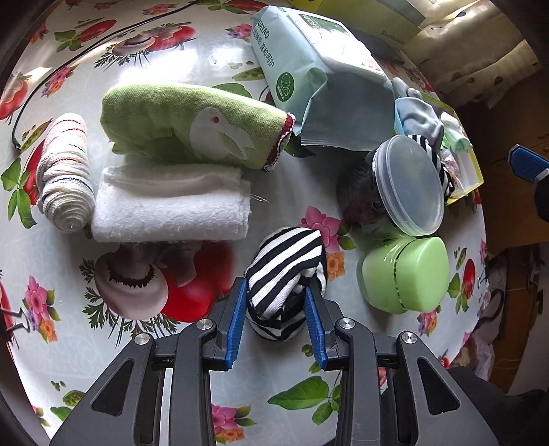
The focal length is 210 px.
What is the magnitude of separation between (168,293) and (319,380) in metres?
0.136

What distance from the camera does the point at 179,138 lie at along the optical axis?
10.1 centimetres

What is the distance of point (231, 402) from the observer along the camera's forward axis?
0.386 ft

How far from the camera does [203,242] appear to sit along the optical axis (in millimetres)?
130

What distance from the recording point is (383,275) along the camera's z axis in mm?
129

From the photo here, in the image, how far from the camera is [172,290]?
0.120 metres

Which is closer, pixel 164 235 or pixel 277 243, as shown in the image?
pixel 164 235

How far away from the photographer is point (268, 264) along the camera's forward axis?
117 mm

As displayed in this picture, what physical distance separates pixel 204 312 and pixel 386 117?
0.668 ft

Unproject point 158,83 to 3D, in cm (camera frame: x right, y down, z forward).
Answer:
(-6.1, -7.8, 7.9)

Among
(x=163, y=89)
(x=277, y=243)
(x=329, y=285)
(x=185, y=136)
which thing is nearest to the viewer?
(x=163, y=89)

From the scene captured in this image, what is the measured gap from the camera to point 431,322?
18.5 centimetres

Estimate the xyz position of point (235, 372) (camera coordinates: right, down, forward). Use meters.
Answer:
(-0.026, 0.100, 0.123)

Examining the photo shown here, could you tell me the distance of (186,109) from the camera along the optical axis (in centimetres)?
8.7

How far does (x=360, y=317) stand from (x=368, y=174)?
0.115 meters

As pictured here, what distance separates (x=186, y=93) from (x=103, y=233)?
0.094 m

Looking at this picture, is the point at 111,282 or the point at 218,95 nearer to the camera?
the point at 218,95

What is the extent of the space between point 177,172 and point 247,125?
0.163 feet

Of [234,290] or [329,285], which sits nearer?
[234,290]

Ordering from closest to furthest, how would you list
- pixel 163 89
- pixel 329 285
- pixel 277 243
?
pixel 163 89 < pixel 277 243 < pixel 329 285

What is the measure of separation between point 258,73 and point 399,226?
0.179 meters

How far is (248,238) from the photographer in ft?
0.455

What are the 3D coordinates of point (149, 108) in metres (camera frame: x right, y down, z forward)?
(-0.063, -0.062, 0.081)
